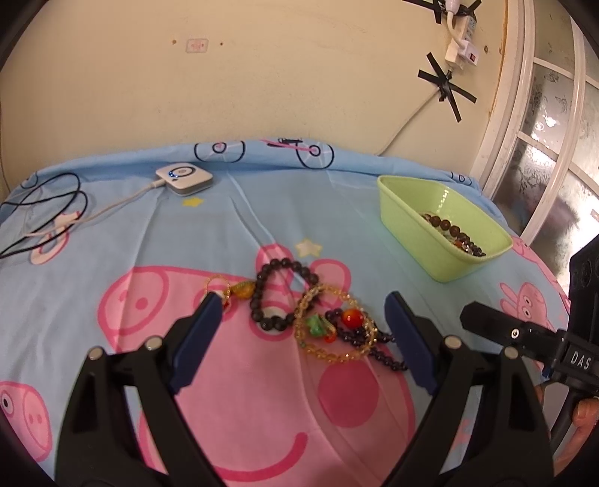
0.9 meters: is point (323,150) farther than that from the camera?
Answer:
nope
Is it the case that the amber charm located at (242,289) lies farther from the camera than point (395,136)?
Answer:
nope
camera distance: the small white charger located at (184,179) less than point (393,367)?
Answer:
nope
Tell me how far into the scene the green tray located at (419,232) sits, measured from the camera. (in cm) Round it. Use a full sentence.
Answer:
The estimated depth of the green tray located at (419,232) from the camera is 22 centimeters.
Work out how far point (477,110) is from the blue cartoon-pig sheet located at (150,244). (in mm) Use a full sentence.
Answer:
The straight-line distance between point (477,110) and the blue cartoon-pig sheet located at (150,244) is 760 millimeters.
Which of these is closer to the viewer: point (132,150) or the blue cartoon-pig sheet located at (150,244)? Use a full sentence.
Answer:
Measured from the camera, the closer of point (132,150) and the blue cartoon-pig sheet located at (150,244) is the blue cartoon-pig sheet located at (150,244).
